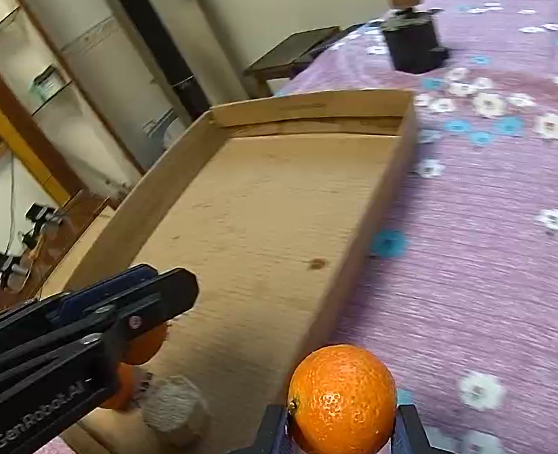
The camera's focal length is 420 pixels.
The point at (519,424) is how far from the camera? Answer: about 5.3 inches
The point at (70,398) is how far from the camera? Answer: about 4.0 inches
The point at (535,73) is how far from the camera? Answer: about 11.4 inches
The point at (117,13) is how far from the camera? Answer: about 65.1 inches
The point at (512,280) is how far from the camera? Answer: about 7.3 inches
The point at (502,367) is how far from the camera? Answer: about 6.2 inches
